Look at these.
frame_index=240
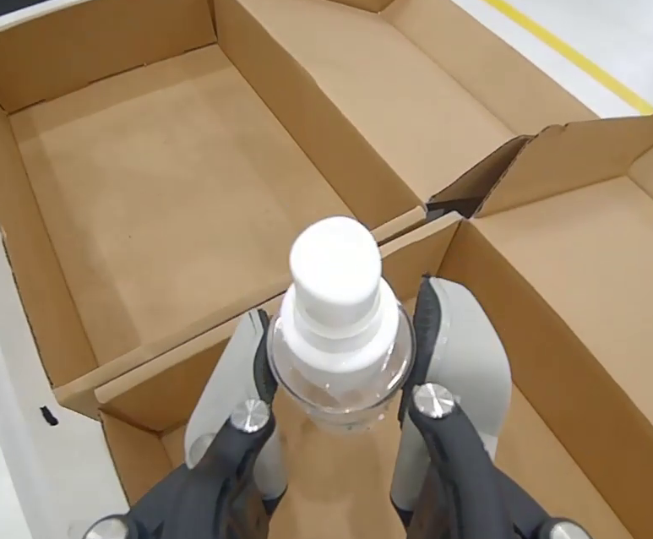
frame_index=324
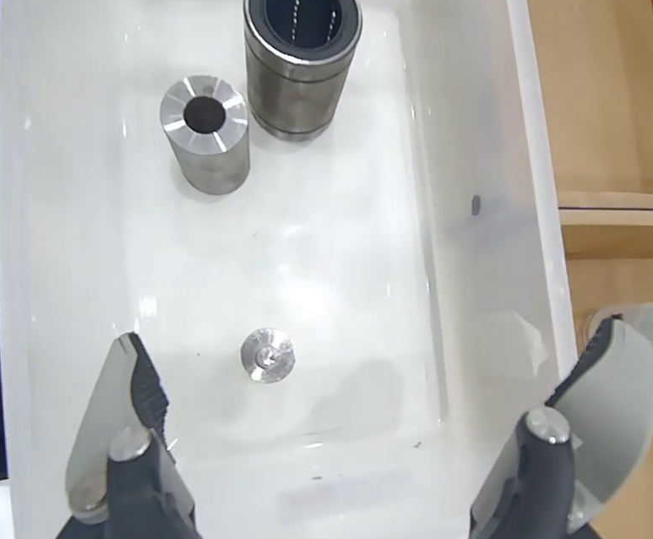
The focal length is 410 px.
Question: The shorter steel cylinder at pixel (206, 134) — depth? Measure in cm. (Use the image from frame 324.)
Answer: The camera is 19.0 cm from the shorter steel cylinder at pixel (206, 134).

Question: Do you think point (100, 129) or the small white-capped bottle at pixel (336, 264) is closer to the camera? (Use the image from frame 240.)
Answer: It looks like the small white-capped bottle at pixel (336, 264) is nearer.

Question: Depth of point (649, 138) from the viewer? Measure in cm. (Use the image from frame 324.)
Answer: The camera is 28.3 cm from point (649, 138).

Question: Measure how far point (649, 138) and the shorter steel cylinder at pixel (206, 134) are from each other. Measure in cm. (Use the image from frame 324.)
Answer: Around 31.0 cm, point to point.

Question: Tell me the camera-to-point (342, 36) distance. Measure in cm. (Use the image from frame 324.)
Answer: I'd say 18.5 cm.

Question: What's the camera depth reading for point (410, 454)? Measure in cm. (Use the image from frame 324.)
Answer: I'd estimate 22.7 cm.

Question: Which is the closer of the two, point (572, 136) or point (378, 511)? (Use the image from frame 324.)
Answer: Point (378, 511) is in front.

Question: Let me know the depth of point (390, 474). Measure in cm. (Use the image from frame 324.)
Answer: That's 22.4 cm.

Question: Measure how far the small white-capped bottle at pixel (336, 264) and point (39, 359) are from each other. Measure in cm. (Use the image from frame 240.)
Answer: I get 17.6 cm.

